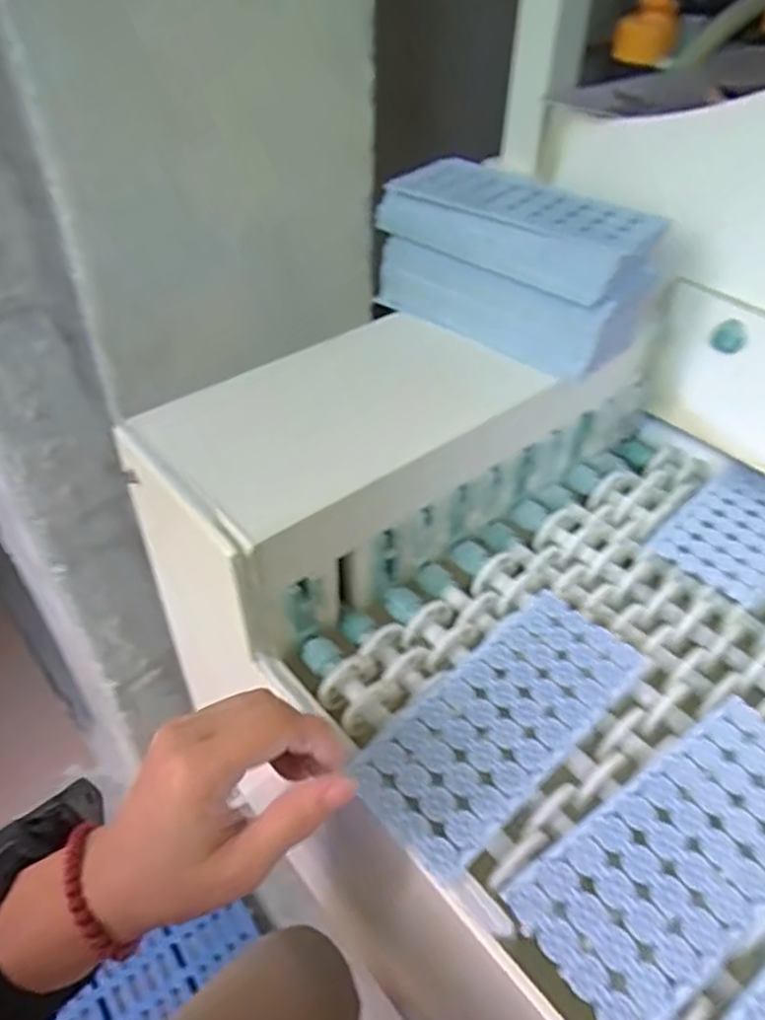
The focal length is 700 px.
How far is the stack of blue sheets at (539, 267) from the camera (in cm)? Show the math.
Edge pixels: (375, 221), (646, 304)
Actual size ≈ 21.7 cm
Size in the image = √((646 - 375)² + (304 - 221)²) = 283 px
Depth = focal length · actual size / size in the image = 700 · 21.7 / 283 = 53.7 cm
